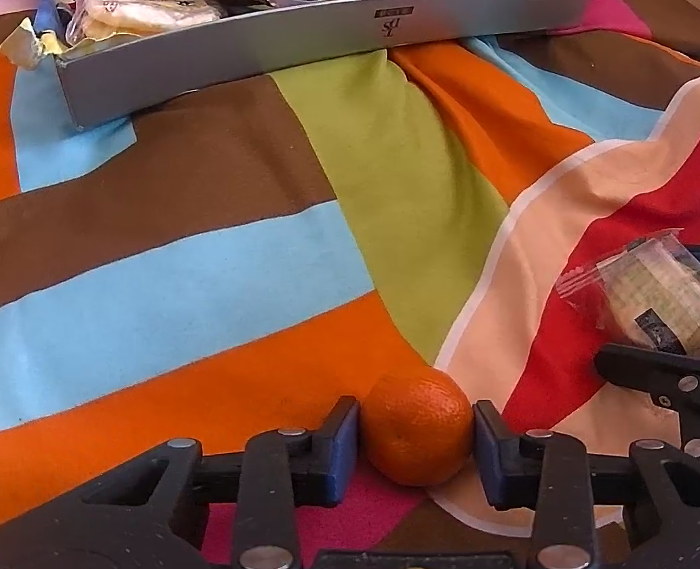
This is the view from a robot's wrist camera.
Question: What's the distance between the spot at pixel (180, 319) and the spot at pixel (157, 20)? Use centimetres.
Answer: 13.8

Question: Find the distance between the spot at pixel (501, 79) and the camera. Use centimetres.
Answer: 26.3

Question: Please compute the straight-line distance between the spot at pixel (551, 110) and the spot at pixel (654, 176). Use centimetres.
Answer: 6.9

